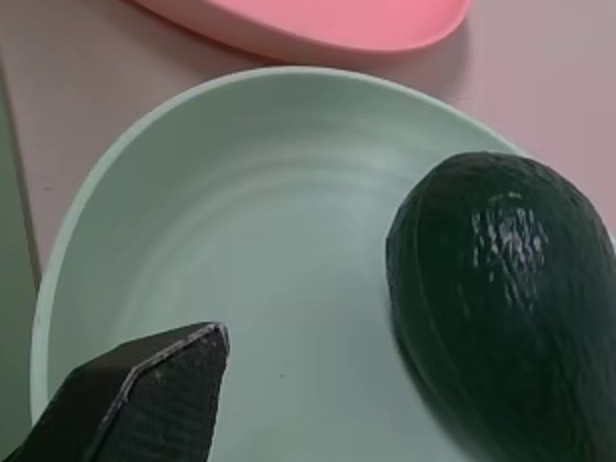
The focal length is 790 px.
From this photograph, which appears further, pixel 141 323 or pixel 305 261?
pixel 305 261

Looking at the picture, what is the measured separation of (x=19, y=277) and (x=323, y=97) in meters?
0.090

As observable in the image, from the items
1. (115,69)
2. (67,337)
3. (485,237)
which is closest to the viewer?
(67,337)

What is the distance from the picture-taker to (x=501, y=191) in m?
0.174

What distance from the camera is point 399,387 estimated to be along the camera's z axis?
186mm

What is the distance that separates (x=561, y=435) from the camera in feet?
0.546

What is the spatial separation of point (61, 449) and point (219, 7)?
0.505ft

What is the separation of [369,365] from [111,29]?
0.348 feet

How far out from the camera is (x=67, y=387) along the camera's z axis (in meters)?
0.076

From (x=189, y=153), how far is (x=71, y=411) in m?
0.114

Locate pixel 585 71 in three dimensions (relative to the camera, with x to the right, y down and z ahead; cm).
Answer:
(12.7, -7.4, 35.6)

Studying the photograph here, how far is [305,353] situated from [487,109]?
151mm

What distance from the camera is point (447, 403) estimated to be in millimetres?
178

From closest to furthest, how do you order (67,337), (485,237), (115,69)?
(67,337), (485,237), (115,69)

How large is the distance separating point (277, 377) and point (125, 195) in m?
0.049

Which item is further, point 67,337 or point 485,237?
point 485,237

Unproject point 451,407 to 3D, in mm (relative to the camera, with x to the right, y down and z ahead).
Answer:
(33, 40, 177)

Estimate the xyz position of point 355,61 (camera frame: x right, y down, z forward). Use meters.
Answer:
(0.014, -0.048, 0.231)

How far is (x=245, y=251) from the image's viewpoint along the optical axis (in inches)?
7.32

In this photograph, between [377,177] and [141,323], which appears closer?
[141,323]

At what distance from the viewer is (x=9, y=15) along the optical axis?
0.653ft

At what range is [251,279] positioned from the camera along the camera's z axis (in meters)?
0.182

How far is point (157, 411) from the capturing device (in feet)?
0.261
